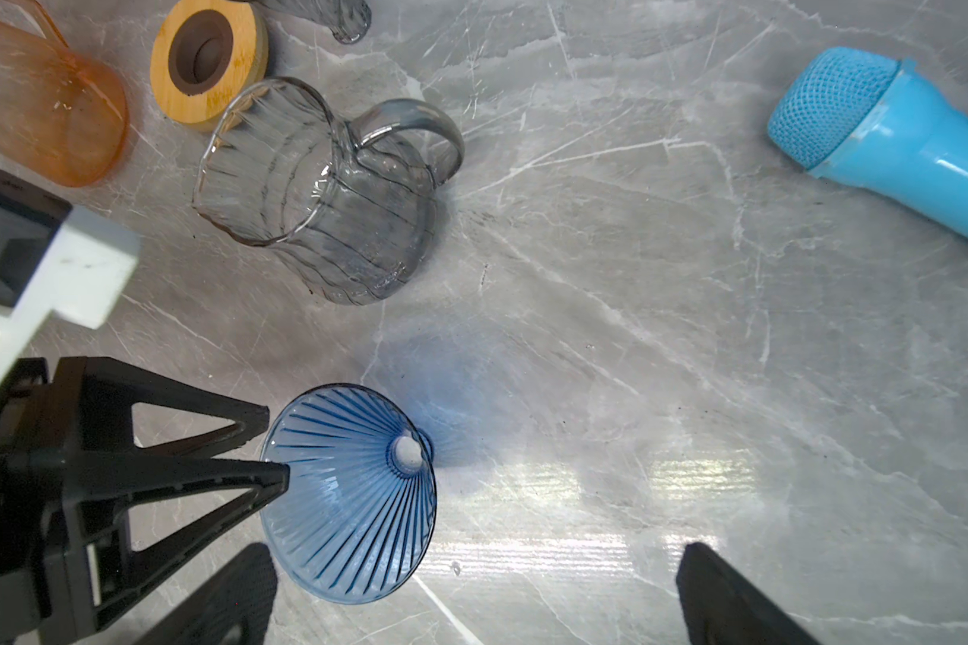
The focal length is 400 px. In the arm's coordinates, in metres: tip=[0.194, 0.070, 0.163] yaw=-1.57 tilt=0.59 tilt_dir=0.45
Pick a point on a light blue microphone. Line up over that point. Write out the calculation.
Light blue microphone: at (866, 123)
Where the gripper would land: (550, 439)
Offset right in the image: about 0.140 m
Offset up in the image: about 0.138 m
Image right, in the arm's axes = (cos(yaw), sin(yaw)) = (cos(-1.57), sin(-1.57)) = (0.001, -1.000)
Image up, in the arm's axes = (-sin(yaw), cos(yaw)) = (1.000, 0.001)
Move = offset right * image right + offset up * image up = 0.140 * (0.001, -1.000) + 0.138 * (1.000, 0.001) = (0.138, -0.140) m
New position = tip + move = (0.194, 0.070) + (0.138, -0.140) = (0.332, -0.070) m
Distance to move = sqrt(0.138^2 + (-0.140)^2) = 0.197 m
Lined up before moving (within 0.02 m)? 0.197 >= 0.02, so no
